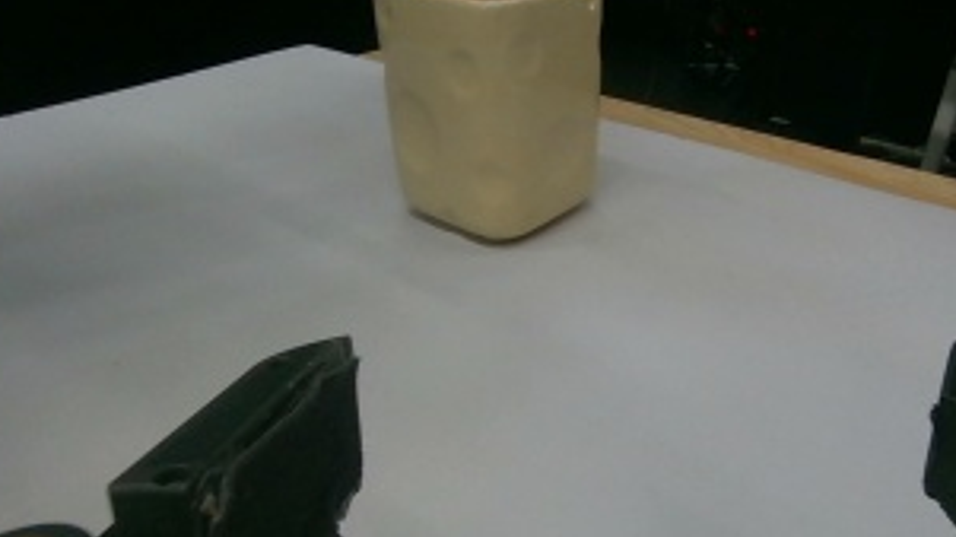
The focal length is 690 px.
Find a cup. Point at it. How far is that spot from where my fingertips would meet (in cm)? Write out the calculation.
Where the fingertips would meet: pixel (628, 379), depth ≈ 11.2 cm
Cup: pixel (490, 93), depth ≈ 28.8 cm
Ahead = object depth - fingertip depth = 28.8 - 11.2 = 17.6 cm
Right of the fingertips ≈ -4.3 cm
Down from the fingertips ≈ -10.9 cm
Distance = sqrt(ahead^2 + right^2 + down^2) = sqrt(17.6^2 + (-4.3)^2 + (-10.9)^2) = 21.1 cm
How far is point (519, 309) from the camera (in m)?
0.29
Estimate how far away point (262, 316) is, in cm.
28.8
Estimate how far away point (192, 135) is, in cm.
45.5
